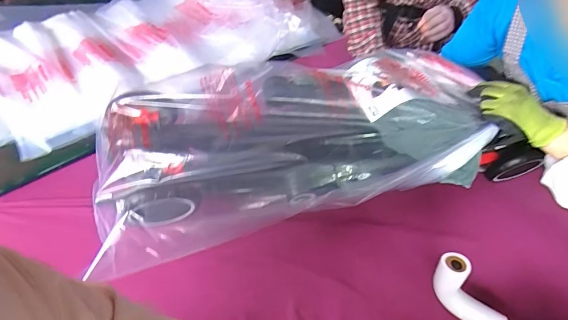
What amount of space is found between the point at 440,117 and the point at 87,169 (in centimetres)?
70.4

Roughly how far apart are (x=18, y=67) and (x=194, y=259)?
0.672 m

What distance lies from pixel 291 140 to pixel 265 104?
3.75 inches

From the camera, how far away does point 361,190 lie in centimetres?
68.1

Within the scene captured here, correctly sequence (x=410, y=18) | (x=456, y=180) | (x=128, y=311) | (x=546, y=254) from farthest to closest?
1. (x=410, y=18)
2. (x=546, y=254)
3. (x=456, y=180)
4. (x=128, y=311)

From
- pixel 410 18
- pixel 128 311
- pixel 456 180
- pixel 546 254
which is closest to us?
pixel 128 311

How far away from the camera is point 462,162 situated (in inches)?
27.57

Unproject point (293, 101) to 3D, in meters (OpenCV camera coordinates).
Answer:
(0.017, -0.108, 0.649)

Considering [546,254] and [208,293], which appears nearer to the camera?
[208,293]

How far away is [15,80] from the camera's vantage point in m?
0.871

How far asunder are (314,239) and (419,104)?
0.352m

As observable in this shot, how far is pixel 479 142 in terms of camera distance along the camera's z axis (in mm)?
683

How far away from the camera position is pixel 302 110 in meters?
0.646

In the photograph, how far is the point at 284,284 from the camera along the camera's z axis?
70.5cm

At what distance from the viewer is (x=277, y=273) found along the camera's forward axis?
0.714 metres

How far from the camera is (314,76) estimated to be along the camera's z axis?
732 millimetres

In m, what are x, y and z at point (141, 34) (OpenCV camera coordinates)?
(-0.393, -0.347, 0.964)

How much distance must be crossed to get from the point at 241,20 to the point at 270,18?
3.24 inches

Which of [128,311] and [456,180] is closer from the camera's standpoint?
[128,311]

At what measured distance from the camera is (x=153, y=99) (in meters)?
0.632

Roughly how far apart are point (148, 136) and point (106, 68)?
403mm

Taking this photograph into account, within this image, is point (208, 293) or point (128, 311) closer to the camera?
point (128, 311)

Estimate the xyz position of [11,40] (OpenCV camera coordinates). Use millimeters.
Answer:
(-753, -329, 964)
